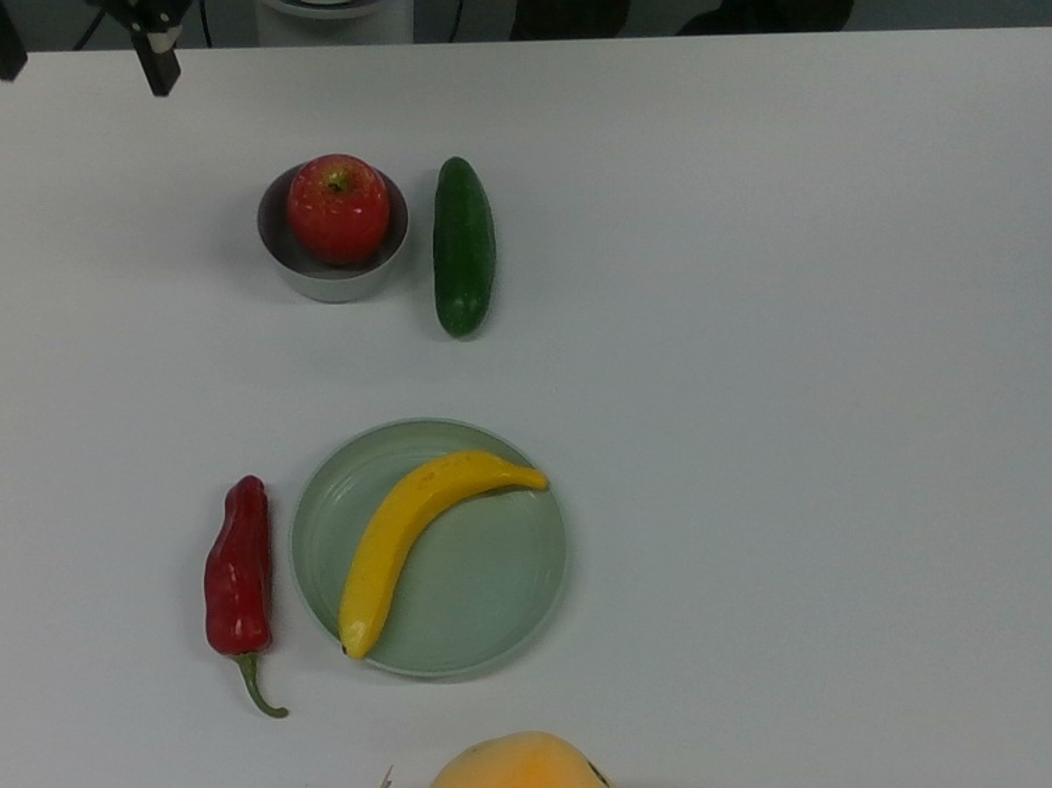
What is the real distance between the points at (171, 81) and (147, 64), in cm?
1.5
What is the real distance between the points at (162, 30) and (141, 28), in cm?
1.5
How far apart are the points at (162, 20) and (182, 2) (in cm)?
1.4
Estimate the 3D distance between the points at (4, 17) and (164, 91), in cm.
9.6
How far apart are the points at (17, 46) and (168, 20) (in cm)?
12.2
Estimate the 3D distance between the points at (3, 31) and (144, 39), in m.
0.094
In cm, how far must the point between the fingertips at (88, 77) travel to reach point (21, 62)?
4.3
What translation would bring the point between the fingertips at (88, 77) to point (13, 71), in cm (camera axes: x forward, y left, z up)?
0.8, 4.2, 0.6
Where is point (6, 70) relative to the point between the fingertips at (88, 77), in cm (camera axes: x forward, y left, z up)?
0.1, 4.4, 0.4
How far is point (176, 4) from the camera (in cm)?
59.2
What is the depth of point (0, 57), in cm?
65.2
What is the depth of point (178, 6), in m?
0.591
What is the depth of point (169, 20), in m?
0.590
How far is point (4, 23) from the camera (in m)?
0.650
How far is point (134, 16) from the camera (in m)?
0.595
